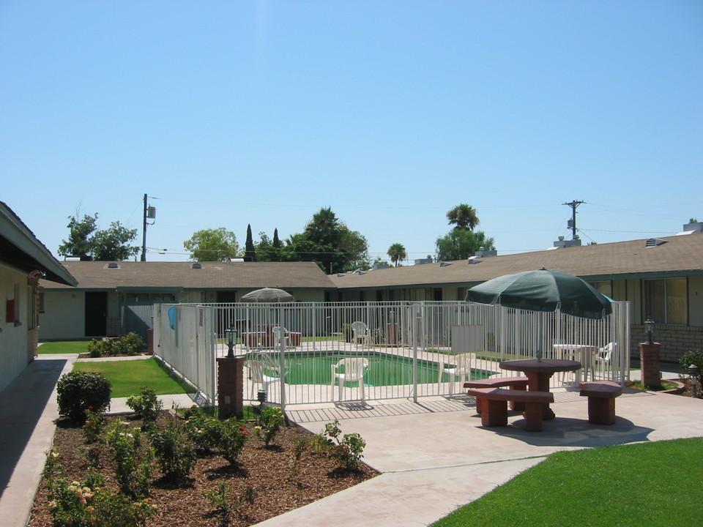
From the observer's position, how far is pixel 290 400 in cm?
1202

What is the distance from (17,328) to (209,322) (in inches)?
289

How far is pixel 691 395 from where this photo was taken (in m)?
12.6

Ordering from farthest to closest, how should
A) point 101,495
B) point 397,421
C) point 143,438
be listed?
point 397,421 > point 143,438 > point 101,495

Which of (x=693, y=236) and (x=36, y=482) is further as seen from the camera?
(x=693, y=236)

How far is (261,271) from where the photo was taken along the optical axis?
37.1 metres

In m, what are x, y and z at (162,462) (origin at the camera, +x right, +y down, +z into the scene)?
(-2.02, 2.12, 6.69)

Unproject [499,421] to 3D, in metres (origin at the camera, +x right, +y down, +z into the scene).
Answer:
(2.30, 2.47, 9.79)

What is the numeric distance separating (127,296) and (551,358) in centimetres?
2424

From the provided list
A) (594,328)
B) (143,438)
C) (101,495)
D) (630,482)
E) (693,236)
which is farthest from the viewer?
(693,236)

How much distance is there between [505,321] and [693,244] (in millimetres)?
8798

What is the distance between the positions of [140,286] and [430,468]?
2462 cm

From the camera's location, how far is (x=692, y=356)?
41.8 feet

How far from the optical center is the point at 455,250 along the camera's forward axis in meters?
67.5

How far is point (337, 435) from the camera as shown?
8367 millimetres

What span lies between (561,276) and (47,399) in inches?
400

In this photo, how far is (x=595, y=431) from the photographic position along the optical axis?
30.6 ft

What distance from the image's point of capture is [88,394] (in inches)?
391

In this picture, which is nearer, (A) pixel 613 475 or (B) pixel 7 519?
(B) pixel 7 519

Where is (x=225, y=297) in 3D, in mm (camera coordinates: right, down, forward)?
(-6929, 1879, 34625)

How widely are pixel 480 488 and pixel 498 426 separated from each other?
3536mm

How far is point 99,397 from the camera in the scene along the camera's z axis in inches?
396

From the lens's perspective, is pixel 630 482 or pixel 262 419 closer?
pixel 630 482
